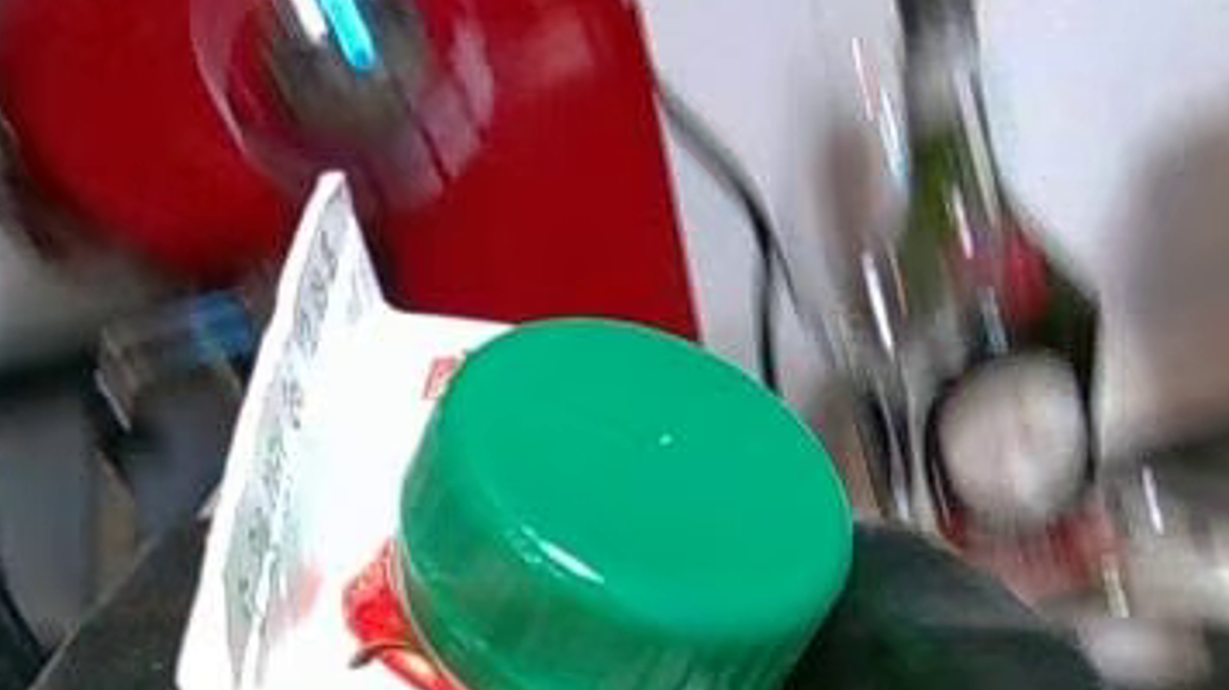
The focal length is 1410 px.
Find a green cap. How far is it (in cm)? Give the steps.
Location: (623, 546)
Edge pixels: (429, 426), (801, 651)
Apparent span = √((801 - 429)² + (651 - 426)²) = 435 px
Real span ≈ 2.5 cm
Distance from the camera = focal length × real span / apparent span = 1410 × 2.5 / 435 = 8.1 cm
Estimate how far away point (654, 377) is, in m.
0.088
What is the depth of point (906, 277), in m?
0.541
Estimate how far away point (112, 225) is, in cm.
39.4
